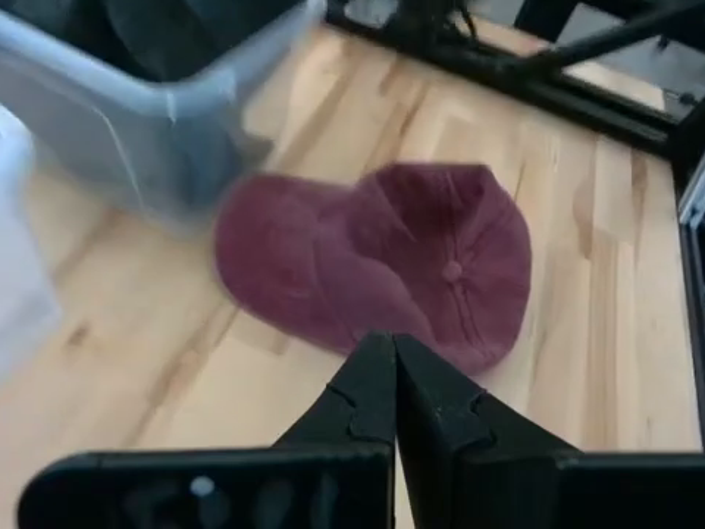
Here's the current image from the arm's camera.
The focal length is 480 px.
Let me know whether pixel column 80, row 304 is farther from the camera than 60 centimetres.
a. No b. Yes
a
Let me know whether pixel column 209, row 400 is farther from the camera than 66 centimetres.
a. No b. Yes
a
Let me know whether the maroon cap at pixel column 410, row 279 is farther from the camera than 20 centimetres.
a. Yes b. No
a
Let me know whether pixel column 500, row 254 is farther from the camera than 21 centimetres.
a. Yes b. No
a
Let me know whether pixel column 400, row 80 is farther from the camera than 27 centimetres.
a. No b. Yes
b
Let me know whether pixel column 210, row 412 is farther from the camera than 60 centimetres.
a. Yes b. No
b
